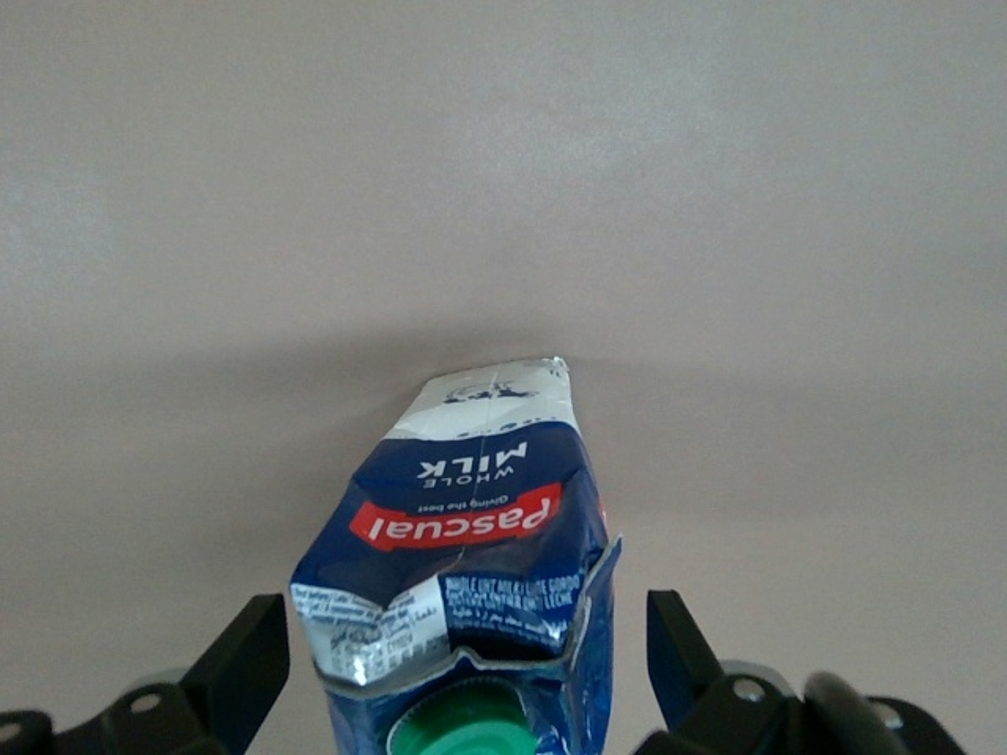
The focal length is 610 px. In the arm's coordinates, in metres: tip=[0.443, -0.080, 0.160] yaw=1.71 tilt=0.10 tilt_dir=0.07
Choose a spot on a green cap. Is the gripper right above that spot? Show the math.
Green cap: at (477, 716)
Spot straight below the gripper: (467, 601)
Offset right in the picture ~ 0.005 m
Offset up in the picture ~ -0.003 m
Picture right, in the arm's axes = (cos(yaw), sin(yaw)) = (cos(1.71), sin(1.71)) = (-0.139, 0.990)
Picture up, in the arm's axes = (-sin(yaw), cos(yaw)) = (-0.990, -0.139)
Move = offset right * picture right + offset up * picture up = 0.005 * (-0.139, 0.990) + (-0.003) * (-0.990, -0.139) = (0.002, 0.005) m
Goal = tip + move = (0.443, -0.080) + (0.002, 0.005) = (0.445, -0.075) m
Length of the move = sqrt(0.002**2 + 0.005**2) = 0.005 m
Lined up (within 0.02 m)? 0.005 < 0.02, so yes
